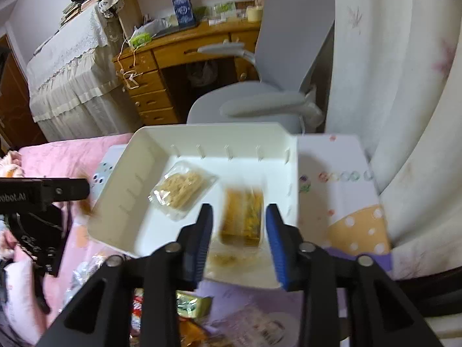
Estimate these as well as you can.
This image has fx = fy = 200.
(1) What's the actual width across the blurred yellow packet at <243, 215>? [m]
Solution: 0.023
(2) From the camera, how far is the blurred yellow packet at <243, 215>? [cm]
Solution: 11.3
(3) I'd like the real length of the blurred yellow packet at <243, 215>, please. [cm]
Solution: 3.4
